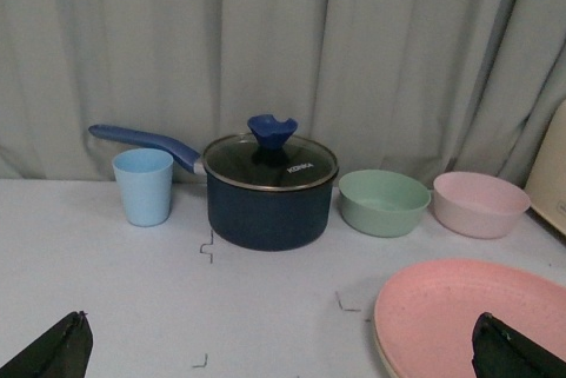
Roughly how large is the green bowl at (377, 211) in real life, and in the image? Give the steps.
Physical span ≈ 11.2 cm
Edges: (341, 203), (427, 203)
Apparent span = 427 − 341 = 86 px
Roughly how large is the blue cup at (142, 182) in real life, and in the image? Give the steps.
Physical span ≈ 10.2 cm
Edges: (142, 148), (142, 225)
Apparent span = 225 − 148 = 77 px
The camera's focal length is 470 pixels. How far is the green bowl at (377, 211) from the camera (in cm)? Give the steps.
Distance = focal length × physical span / apparent span = 470 × 11.2 / 86 = 61.2 cm
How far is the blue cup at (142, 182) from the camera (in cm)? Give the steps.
Distance = focal length × physical span / apparent span = 470 × 10.2 / 77 = 62.3 cm
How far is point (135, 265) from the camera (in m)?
0.547
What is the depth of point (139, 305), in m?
0.489
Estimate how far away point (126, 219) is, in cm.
62.8
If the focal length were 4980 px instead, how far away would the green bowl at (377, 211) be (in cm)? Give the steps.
Distance = focal length × physical span / apparent span = 4980 × 11.2 / 86 = 648.6 cm
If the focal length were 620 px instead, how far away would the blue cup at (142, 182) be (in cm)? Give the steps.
Distance = focal length × physical span / apparent span = 620 × 10.2 / 77 = 82.1 cm
